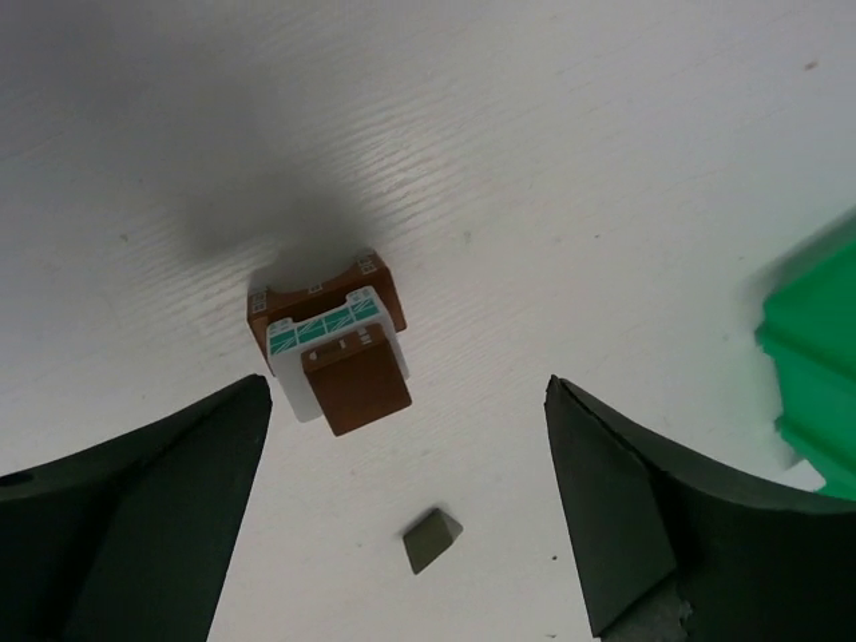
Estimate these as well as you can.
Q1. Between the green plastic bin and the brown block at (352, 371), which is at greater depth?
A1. The green plastic bin is the farther one.

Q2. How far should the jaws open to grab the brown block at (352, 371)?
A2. 29 millimetres wide.

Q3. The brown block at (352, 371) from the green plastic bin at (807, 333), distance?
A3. The distance is about 274 millimetres.

